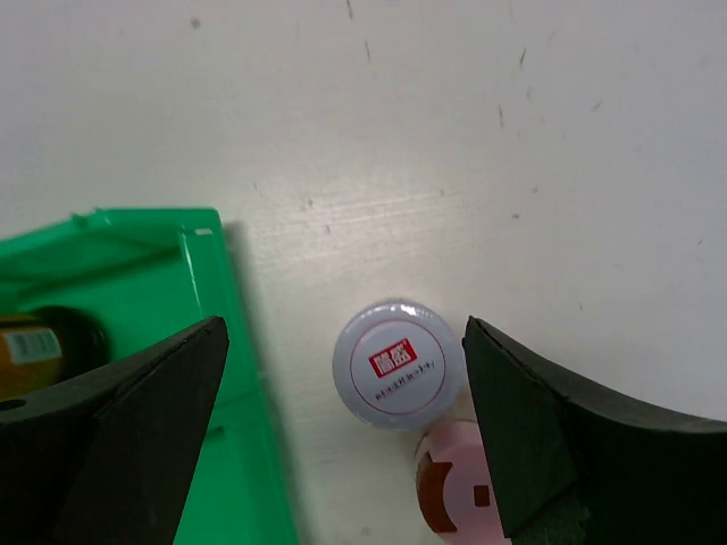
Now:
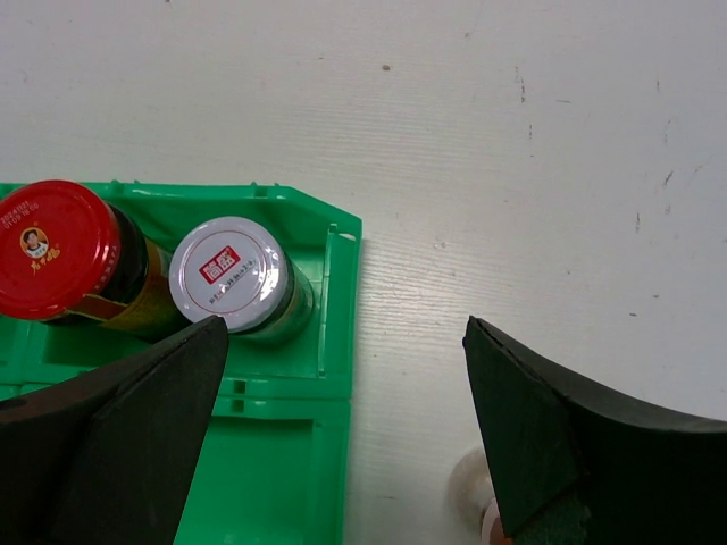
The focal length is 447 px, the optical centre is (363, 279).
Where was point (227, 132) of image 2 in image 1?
[52, 150]
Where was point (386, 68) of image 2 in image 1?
[196, 24]
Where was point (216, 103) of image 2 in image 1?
[28, 122]
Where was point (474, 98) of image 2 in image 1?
[298, 29]
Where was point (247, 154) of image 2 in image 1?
[81, 169]
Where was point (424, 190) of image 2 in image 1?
[274, 150]
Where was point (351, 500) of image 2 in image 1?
[294, 474]
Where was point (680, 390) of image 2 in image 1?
[575, 276]
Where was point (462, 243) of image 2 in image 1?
[329, 195]
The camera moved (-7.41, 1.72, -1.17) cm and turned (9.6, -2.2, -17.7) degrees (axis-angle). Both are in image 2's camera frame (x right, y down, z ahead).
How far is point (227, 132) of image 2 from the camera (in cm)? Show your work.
In image 1: (52, 150)
Lens distortion: small
With the camera's turn undone = (52, 150) rotated by (-9.6, 2.2, 17.7) degrees = (129, 150)
Disparity in x = 129 - 227 = -98 px
Pixels from centre = 129 - 363 = -234 px
Depth = (focal length * move right - pixels from centre * move ahead) / disparity = (447 * (-7.41) - (-234) * (-1.17)) / (-98) = (-3312.27 - 273.78) / (-98) = -3586.05 / (-98) = 36.6 cm
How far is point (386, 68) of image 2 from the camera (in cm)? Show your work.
In image 1: (196, 24)
Lens distortion: small
With the camera's turn undone = (196, 24) rotated by (-9.6, 2.2, 17.7) degrees = (294, 85)
Disparity in x = 294 - 386 = -92 px
Pixels from centre = 294 - 363 = -69 px
Depth = (focal length * move right - pixels from centre * move ahead) / disparity = (447 * (-7.41) - (-69) * (-1.17)) / (-92) = (-3312.27 - 80.73) / (-92) = -3393 / (-92) = 36.9 cm
